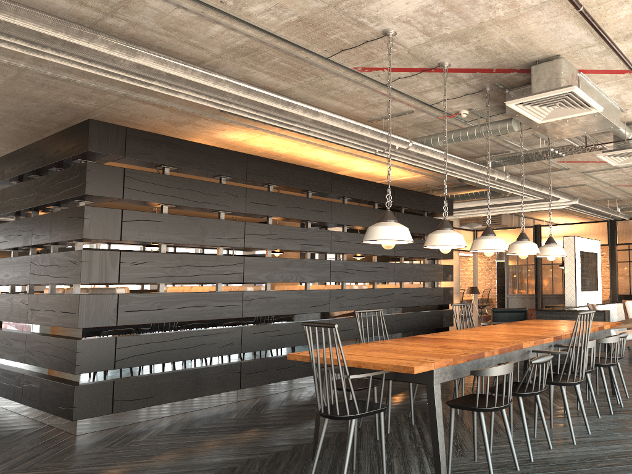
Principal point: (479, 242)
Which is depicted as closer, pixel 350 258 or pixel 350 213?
pixel 350 213

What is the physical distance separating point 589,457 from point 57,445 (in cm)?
420

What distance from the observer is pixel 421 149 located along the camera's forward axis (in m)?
5.61

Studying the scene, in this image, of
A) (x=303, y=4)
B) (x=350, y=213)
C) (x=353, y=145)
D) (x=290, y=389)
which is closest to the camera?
(x=303, y=4)

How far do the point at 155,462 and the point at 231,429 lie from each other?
0.85 m

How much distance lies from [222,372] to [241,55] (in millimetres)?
3251

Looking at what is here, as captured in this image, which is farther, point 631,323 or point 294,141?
point 631,323

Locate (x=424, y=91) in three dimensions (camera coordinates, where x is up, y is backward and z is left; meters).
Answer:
(1.44, -4.91, 0.52)

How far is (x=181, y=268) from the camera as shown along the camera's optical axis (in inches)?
202

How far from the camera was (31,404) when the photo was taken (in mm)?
4843

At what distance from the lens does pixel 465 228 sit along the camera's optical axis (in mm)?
14981

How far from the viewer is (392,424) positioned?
15.2 feet

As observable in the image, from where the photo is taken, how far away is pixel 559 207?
9964 millimetres

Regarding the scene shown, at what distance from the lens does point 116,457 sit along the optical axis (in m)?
3.82

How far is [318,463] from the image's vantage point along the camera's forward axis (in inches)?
144

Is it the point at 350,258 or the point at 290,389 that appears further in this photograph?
the point at 350,258

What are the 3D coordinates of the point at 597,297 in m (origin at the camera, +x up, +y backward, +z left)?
(-1.10, -10.20, -2.35)

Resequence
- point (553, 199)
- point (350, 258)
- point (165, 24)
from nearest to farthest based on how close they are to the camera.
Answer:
point (165, 24), point (553, 199), point (350, 258)

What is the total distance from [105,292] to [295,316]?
6.37ft

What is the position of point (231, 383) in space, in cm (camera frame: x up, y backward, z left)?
(-151, -549, 264)

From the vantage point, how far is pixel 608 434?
4271mm

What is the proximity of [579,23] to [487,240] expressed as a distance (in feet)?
6.27

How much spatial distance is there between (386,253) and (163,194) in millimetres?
3164
